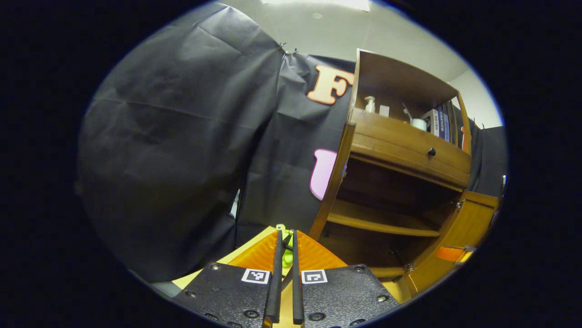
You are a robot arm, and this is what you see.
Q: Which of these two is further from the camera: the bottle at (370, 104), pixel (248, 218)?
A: Pixel (248, 218)
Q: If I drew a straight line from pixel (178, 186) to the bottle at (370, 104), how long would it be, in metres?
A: 0.883 metres
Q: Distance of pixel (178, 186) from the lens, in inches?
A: 13.3 inches
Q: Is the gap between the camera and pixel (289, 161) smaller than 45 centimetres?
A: No
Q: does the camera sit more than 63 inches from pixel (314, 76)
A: No
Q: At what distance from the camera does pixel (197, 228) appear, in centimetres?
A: 47.0 centimetres
